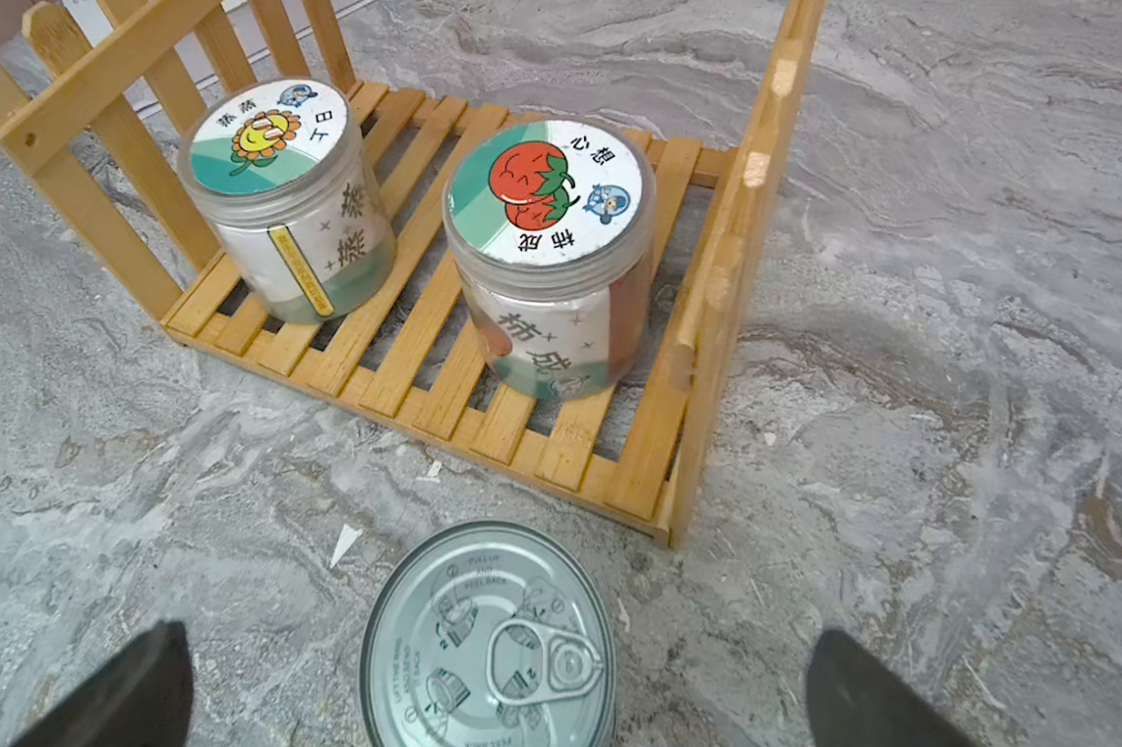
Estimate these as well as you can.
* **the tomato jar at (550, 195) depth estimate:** 10 inches.
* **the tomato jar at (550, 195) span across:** 3 inches.
